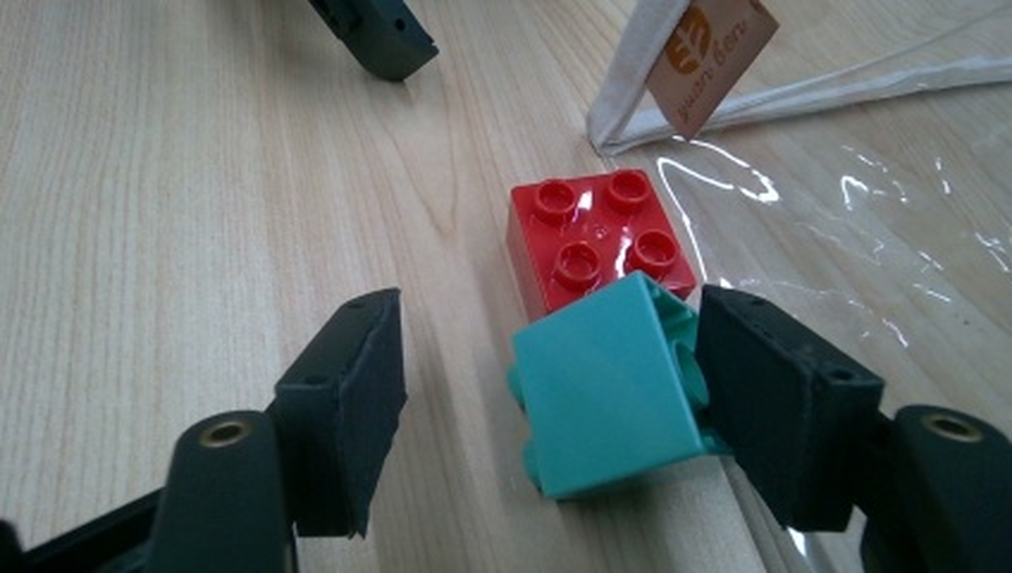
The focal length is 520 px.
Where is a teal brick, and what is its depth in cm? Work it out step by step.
Position in the image: (602, 399)
Edge pixels: (585, 299), (635, 474)
Apparent span = sqrt((635 - 585)**2 + (474 - 299)**2) = 182 px
Actual span ~ 3.0 cm
Distance from the camera = focal length * actual span / apparent span = 520 * 3.0 / 182 = 8.6 cm
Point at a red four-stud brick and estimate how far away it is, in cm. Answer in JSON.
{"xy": [597, 239], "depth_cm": 10.7}
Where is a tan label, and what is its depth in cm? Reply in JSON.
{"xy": [710, 46], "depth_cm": 10.0}
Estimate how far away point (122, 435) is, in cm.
10.2
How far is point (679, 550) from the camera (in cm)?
9.7
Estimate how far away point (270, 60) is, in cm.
15.6
